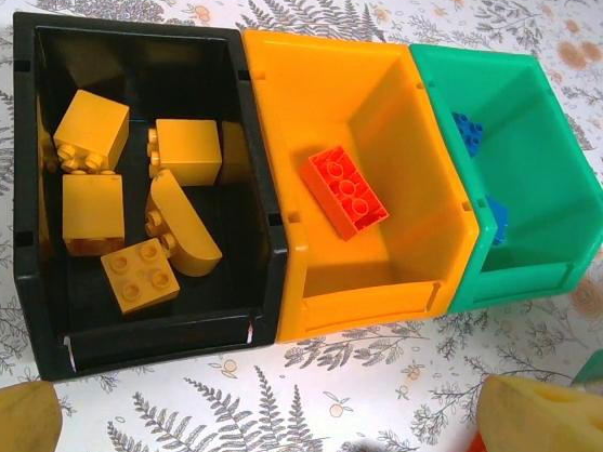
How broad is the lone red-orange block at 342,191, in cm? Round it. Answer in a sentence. The true width of the lone red-orange block at 342,191 is 4 cm.
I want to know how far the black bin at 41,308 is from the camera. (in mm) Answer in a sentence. Seen from the camera, the black bin at 41,308 lies at a depth of 178 mm.
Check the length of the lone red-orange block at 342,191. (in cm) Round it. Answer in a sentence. The overall length of the lone red-orange block at 342,191 works out to 6 cm.
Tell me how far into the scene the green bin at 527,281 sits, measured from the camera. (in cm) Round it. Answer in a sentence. The estimated depth of the green bin at 527,281 from the camera is 29 cm.
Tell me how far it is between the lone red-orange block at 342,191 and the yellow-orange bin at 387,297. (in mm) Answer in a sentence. distance from the lone red-orange block at 342,191 to the yellow-orange bin at 387,297 is roughly 90 mm
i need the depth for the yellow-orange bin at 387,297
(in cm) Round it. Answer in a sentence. Looking through the camera, the yellow-orange bin at 387,297 is about 25 cm away.
